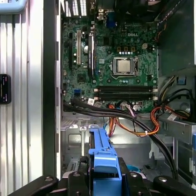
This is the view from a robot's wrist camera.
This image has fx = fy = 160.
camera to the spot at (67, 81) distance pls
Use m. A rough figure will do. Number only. 0.41
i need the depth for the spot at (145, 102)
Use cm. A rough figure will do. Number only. 42
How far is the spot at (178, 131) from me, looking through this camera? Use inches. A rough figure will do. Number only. 13
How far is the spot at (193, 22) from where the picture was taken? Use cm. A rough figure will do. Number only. 29
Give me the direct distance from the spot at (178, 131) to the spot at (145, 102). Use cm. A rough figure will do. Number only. 12
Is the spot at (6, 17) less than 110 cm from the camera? yes
